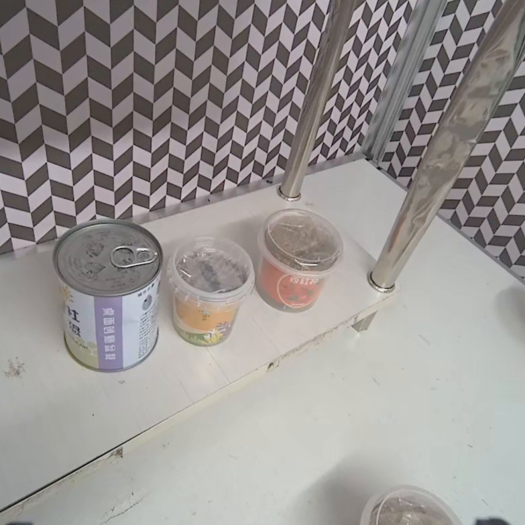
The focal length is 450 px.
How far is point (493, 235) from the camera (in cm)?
73.5
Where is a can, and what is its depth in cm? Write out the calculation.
Position in the image: (106, 291)
Endpoints: (100, 370), (111, 219)
Size in the image = √((111 − 100)² + (370 − 219)²) = 151 px
Actual size ≈ 10.8 cm
Distance = focal length × actual size ÷ size in the image = 450 × 10.8 ÷ 151 = 32.2 cm
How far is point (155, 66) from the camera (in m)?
0.485
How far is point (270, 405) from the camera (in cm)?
43.2
